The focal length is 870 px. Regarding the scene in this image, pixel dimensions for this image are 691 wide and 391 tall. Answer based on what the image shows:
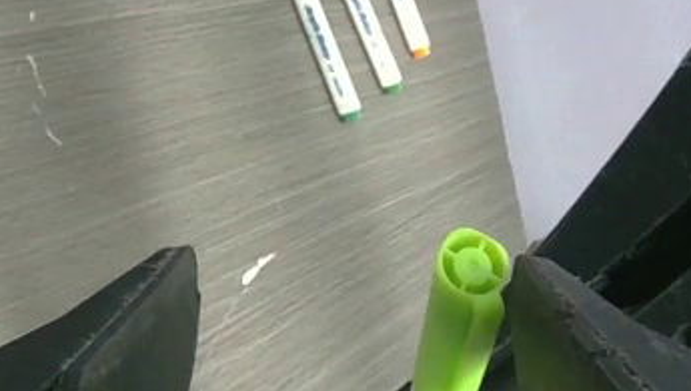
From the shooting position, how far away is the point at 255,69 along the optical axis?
1.502 feet

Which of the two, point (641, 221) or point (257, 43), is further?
point (257, 43)

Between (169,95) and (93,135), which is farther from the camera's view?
(169,95)

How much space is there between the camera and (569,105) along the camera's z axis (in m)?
0.662

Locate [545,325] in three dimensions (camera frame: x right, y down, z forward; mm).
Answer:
(28, 18, 120)

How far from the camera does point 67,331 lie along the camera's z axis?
0.106 metres

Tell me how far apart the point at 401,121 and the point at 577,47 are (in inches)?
7.03

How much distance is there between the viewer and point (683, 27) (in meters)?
0.600

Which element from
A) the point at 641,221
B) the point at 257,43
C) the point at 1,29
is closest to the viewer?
the point at 641,221

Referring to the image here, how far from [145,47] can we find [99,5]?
0.094 feet

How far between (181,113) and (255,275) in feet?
0.300

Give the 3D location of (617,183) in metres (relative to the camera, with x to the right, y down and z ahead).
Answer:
(0.061, -0.003, 0.192)

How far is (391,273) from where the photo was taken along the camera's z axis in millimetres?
534

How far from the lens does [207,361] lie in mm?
416

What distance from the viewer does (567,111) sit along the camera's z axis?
66.4 cm

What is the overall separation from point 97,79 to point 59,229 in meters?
0.069

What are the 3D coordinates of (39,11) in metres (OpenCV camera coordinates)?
(-0.128, -0.077, 0.362)

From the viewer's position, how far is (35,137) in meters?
0.355

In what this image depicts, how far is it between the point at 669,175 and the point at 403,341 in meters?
0.367

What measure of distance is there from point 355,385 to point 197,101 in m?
0.188

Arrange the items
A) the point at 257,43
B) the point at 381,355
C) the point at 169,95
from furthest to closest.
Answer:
1. the point at 381,355
2. the point at 257,43
3. the point at 169,95

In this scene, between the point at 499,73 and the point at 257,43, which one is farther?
the point at 499,73

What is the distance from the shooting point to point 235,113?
443 millimetres
